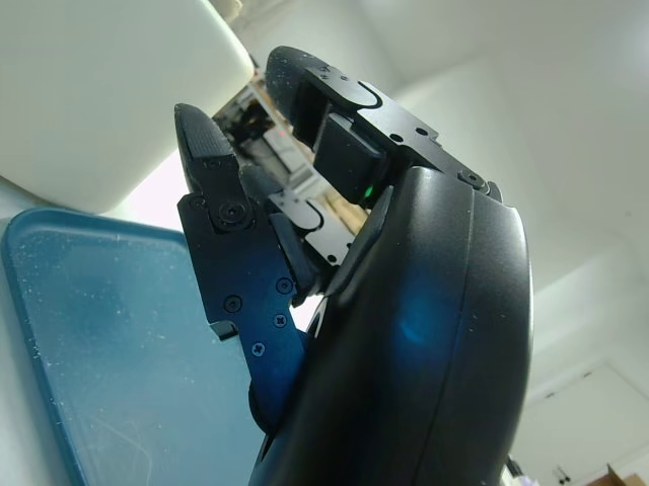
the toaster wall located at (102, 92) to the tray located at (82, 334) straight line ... 5.7 inches
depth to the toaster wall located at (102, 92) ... 7.1 inches
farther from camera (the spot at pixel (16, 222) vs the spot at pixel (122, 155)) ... The spot at pixel (122, 155)
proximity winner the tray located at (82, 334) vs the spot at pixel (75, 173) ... The tray located at (82, 334)
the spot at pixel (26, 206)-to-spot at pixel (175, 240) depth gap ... 4.1 inches
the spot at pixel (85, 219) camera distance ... 8.6 inches
